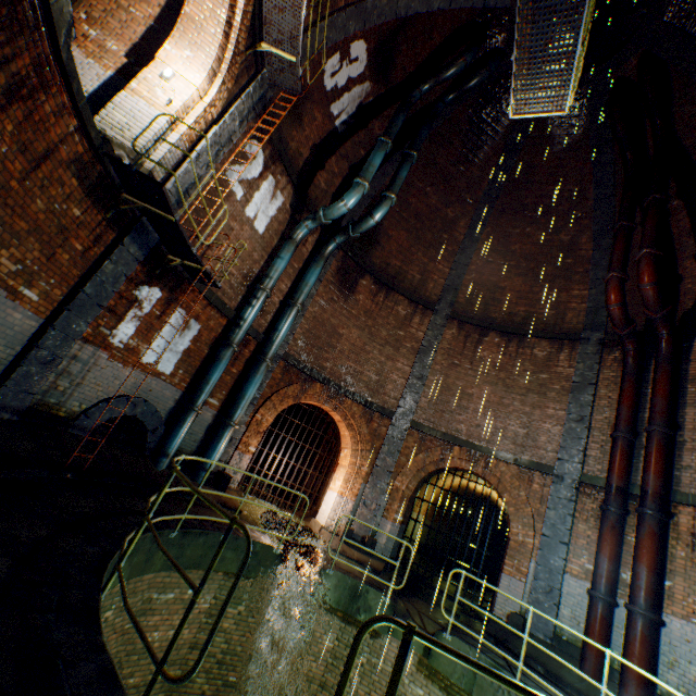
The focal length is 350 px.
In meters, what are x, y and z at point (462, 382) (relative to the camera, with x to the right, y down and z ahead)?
(4.47, 1.33, 13.55)

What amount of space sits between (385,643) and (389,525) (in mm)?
3841

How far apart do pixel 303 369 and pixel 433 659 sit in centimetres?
838

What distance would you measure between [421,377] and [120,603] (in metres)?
10.7

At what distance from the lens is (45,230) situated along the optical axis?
5.32 m

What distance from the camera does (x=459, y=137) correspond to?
1421cm

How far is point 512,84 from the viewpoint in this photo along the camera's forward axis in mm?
6816

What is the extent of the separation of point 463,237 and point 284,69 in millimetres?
9685

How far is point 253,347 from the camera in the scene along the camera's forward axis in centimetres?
1124

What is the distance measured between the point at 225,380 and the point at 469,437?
28.3ft

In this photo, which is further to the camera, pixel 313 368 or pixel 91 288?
pixel 313 368

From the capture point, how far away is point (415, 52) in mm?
12055

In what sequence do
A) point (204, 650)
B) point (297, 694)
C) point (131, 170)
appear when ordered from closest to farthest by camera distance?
1. point (204, 650)
2. point (131, 170)
3. point (297, 694)

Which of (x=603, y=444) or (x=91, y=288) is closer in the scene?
(x=91, y=288)

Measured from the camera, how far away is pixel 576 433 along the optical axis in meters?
10.9

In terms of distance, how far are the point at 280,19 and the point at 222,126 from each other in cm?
253

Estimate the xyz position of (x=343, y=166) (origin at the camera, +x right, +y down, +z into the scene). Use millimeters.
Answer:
(-184, -6825, 13117)

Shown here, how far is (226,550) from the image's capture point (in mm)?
7141

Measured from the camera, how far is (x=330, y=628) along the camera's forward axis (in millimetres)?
8164

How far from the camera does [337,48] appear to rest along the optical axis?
34.7 ft

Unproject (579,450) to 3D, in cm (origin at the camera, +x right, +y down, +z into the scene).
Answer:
(706, 314, 1063)

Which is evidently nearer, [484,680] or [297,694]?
[484,680]

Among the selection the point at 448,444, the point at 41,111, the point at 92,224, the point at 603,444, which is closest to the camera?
the point at 41,111
